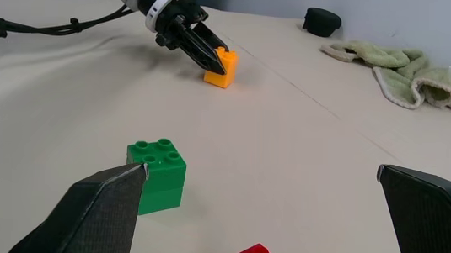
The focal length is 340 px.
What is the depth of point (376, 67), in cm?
68.3
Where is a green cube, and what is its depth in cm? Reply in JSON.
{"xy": [167, 167], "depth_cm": 20.9}
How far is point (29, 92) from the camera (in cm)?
31.1
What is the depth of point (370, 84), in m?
0.591
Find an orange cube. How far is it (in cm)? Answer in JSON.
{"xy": [228, 58], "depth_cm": 40.9}
